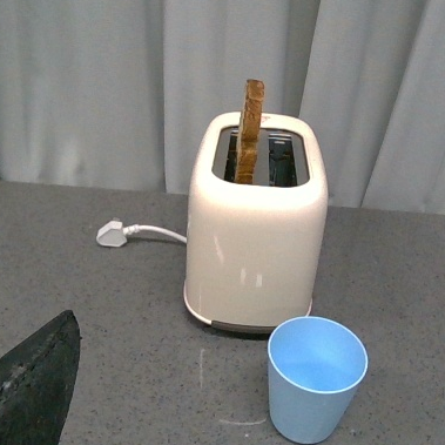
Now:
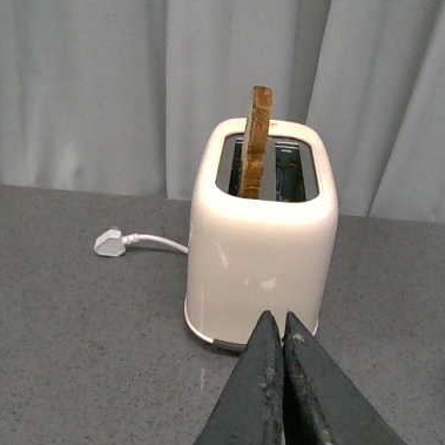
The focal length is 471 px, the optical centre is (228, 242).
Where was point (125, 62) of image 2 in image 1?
[124, 61]
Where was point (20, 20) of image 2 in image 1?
[23, 21]
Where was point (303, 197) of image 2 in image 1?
[295, 183]
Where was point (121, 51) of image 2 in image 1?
[120, 50]
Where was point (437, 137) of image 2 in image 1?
[425, 130]
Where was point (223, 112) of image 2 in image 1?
[219, 107]
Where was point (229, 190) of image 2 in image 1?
[225, 178]
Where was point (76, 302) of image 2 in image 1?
[80, 289]
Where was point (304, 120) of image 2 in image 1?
[297, 115]
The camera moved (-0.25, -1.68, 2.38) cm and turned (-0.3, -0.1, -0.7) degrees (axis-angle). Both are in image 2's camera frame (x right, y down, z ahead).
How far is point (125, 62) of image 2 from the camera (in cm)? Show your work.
In image 1: (124, 61)
Lens distortion: small
Corrected for the turn = (124, 61) rotated by (0.3, 0.1, 0.7) degrees = (127, 57)
Shift in y = 57 - 62 = -5 px, too small to triangulate
Estimated depth ≈ 61.0 cm
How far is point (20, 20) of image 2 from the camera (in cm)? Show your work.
In image 1: (23, 21)
Lens distortion: small
Corrected for the turn = (23, 21) rotated by (0.3, 0.1, 0.7) degrees = (26, 16)
Shift in x = 26 - 20 = 6 px, too small to triangulate
Estimated depth ≈ 59.8 cm
